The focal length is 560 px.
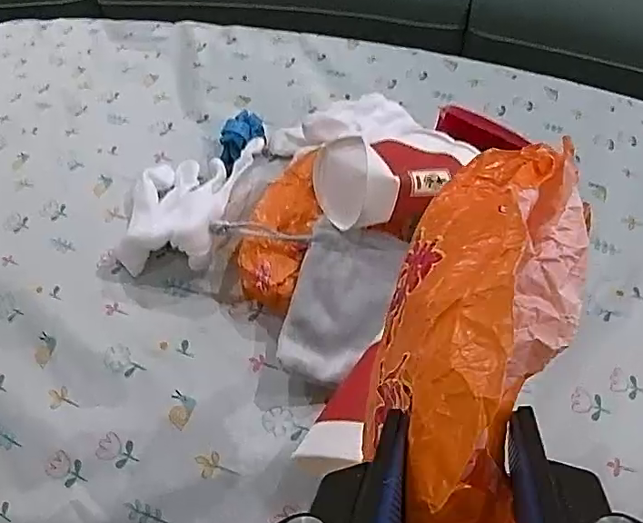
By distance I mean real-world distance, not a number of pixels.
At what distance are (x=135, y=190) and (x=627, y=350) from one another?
0.327 m

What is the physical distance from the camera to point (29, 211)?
1.219 ft

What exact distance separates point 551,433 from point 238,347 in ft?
0.561

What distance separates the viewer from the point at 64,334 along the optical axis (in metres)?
0.304

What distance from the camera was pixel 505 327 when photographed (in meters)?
0.105

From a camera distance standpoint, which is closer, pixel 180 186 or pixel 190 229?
pixel 190 229

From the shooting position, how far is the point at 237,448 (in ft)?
0.852

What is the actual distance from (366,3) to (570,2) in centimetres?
33.5

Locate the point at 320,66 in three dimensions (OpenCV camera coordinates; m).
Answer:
(-0.007, -0.175, 0.487)

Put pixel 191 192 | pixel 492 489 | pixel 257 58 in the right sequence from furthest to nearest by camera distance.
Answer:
1. pixel 257 58
2. pixel 191 192
3. pixel 492 489

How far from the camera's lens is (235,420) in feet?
0.885

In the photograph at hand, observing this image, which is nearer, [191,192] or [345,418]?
[345,418]

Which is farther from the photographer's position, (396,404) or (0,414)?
(0,414)

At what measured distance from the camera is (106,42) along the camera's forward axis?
532mm

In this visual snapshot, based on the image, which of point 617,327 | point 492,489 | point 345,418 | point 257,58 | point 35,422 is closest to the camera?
point 492,489

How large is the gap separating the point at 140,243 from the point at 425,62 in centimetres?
32.0

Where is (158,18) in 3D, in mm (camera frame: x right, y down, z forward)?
(-318, -434, 929)

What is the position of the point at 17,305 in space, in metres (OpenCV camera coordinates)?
(-0.195, 0.025, 0.317)

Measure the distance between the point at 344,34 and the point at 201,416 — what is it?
30.17 inches

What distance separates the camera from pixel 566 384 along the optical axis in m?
0.275

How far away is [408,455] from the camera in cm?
10.1

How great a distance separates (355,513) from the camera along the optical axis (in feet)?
0.274
